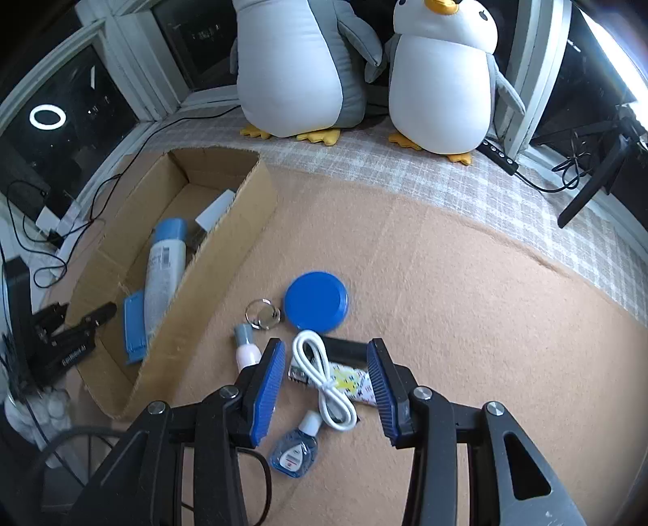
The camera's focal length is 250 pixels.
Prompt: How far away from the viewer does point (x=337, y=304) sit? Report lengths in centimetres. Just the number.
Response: 18.7

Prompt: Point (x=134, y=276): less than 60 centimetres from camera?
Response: yep

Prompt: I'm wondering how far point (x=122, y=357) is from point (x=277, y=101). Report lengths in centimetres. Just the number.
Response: 33.8

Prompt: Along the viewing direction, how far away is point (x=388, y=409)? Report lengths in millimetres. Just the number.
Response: 73

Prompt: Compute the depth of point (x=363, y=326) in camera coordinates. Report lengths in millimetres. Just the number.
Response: 191

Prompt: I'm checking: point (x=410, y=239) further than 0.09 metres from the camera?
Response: yep

